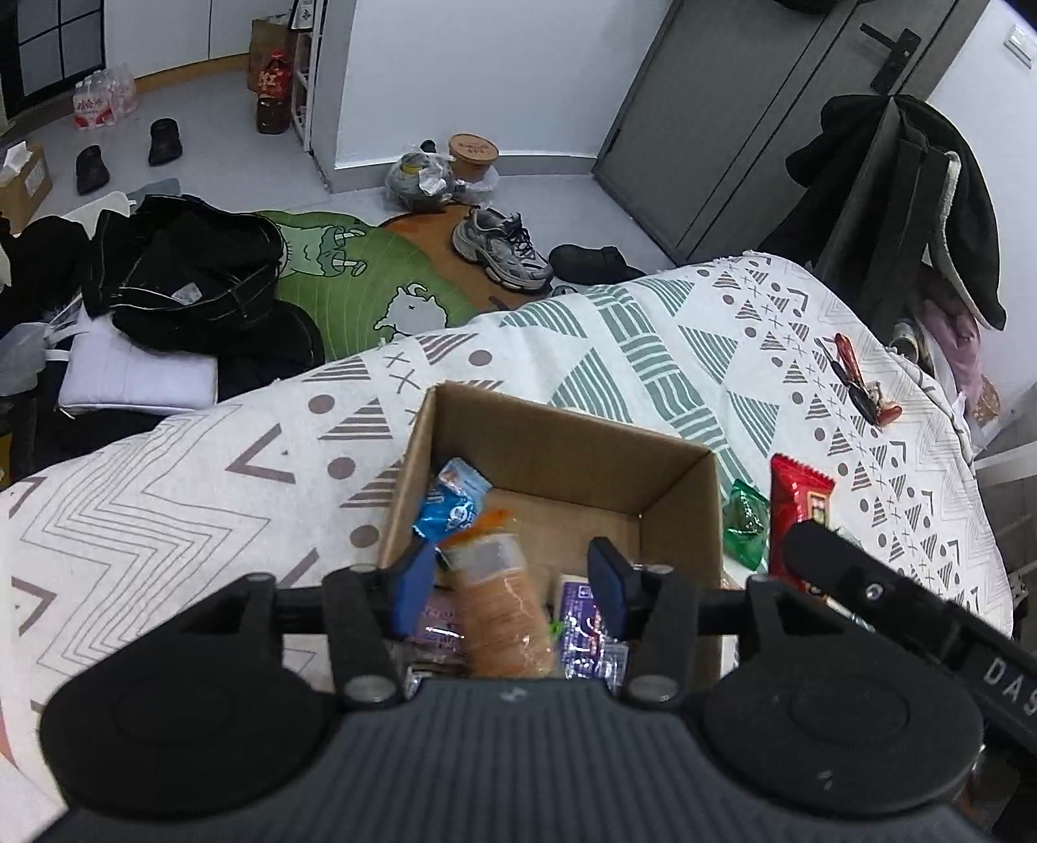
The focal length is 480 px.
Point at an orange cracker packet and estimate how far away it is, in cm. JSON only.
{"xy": [502, 599], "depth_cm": 22.4}
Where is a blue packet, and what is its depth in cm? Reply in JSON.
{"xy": [450, 506], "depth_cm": 26.3}
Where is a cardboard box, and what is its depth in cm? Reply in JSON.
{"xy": [564, 441], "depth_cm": 25.6}
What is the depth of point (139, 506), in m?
0.23
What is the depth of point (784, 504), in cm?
15.0
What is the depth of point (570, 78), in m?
1.14
